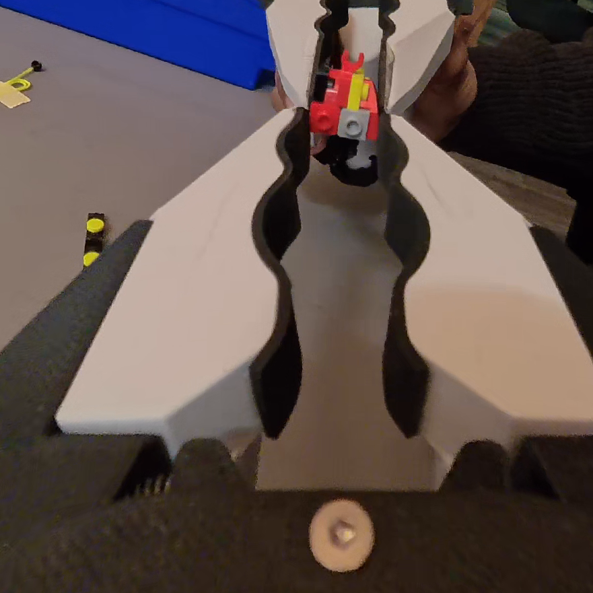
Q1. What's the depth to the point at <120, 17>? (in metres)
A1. Looks like 0.41 metres.

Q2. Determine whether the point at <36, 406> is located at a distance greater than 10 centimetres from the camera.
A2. No.

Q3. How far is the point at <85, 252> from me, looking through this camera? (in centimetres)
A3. 28 centimetres.

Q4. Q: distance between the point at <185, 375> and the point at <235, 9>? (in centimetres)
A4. Straight line: 39 centimetres.

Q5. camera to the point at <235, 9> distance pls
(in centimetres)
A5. I'd estimate 38 centimetres.

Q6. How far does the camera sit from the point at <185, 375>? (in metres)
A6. Somewhere near 0.07 metres.

